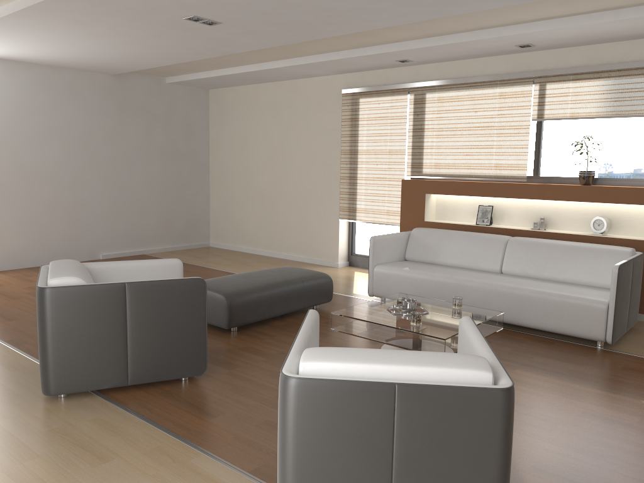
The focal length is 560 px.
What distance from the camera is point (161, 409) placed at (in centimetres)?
304

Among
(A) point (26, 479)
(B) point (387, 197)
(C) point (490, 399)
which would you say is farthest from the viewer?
(B) point (387, 197)

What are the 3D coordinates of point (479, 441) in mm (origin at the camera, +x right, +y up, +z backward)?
(491, -624, -1738)

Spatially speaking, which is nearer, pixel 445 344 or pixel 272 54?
pixel 445 344

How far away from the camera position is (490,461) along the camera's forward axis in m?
1.74

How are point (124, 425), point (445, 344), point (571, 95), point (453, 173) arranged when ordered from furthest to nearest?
point (453, 173)
point (571, 95)
point (445, 344)
point (124, 425)

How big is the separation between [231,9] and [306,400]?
3444mm

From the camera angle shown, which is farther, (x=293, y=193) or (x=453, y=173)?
(x=293, y=193)

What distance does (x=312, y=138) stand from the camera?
24.7 feet

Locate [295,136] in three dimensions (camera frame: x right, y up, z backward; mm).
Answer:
(-371, 1454, -7747)

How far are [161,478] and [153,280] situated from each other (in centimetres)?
118

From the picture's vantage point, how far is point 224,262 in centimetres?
766

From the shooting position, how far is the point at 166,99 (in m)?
8.27

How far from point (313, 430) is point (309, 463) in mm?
115

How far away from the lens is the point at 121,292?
314 cm

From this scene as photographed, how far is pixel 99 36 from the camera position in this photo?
5267 millimetres

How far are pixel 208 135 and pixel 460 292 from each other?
548cm

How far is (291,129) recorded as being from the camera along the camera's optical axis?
778cm

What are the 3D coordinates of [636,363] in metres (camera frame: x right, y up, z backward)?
(2.20, -0.86, -3.91)

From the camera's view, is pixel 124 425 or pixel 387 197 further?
pixel 387 197

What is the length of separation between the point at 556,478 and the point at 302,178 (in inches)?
227

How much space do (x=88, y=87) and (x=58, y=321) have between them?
527 cm

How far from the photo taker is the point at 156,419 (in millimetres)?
2921
